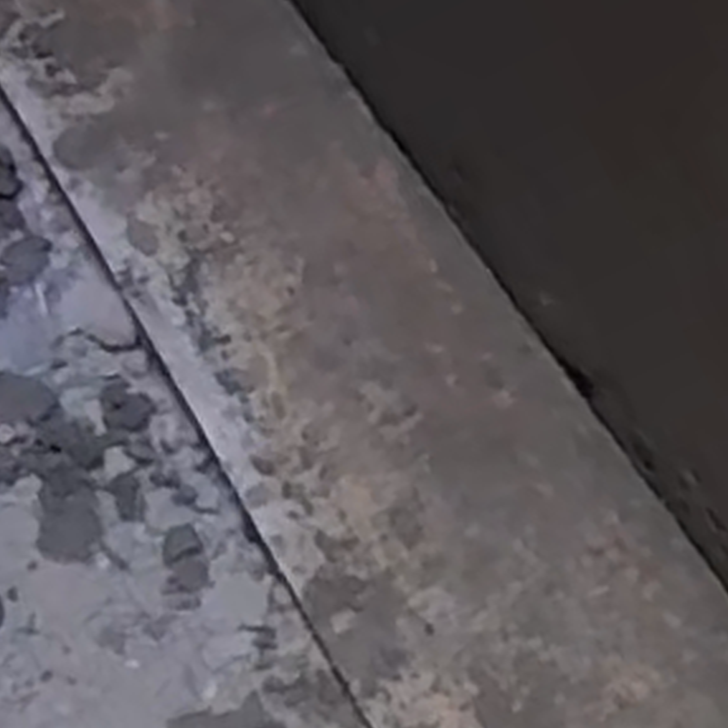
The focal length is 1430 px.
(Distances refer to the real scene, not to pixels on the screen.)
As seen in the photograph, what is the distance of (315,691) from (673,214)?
316 millimetres

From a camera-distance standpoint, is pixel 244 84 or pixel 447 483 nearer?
pixel 447 483

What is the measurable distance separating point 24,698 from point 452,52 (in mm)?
371

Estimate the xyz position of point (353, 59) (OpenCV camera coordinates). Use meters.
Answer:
(-0.005, -0.151, 0.701)

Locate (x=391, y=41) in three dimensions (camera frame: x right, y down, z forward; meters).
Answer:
(0.014, -0.155, 0.682)

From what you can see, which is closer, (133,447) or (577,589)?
(577,589)

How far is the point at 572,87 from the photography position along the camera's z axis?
0.72 metres

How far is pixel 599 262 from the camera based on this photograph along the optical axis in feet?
2.65

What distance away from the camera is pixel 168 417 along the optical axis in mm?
795

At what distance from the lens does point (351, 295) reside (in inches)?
30.53

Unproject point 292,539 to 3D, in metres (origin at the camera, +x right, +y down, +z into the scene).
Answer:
(-0.036, 0.087, 0.725)

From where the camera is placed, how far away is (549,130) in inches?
29.31

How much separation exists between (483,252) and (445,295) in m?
0.04

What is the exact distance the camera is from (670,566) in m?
0.71

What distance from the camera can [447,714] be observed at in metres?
0.69

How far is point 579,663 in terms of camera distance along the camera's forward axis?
0.69m

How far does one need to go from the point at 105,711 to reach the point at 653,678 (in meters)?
0.26

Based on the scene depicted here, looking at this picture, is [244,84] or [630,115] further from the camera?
[244,84]

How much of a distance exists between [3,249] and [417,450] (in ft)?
0.90

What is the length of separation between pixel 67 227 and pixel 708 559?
1.331ft

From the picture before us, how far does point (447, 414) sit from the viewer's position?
0.75 meters
